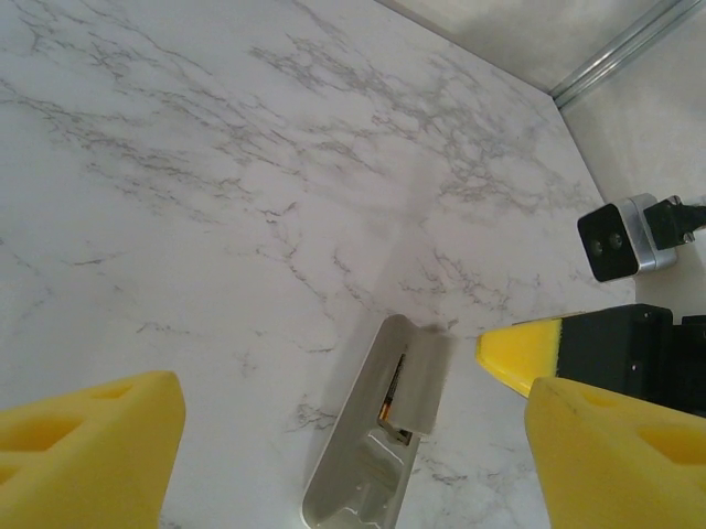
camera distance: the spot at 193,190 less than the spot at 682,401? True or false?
false
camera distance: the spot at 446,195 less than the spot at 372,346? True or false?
false
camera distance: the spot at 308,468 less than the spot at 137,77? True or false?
true
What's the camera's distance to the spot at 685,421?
~3 inches
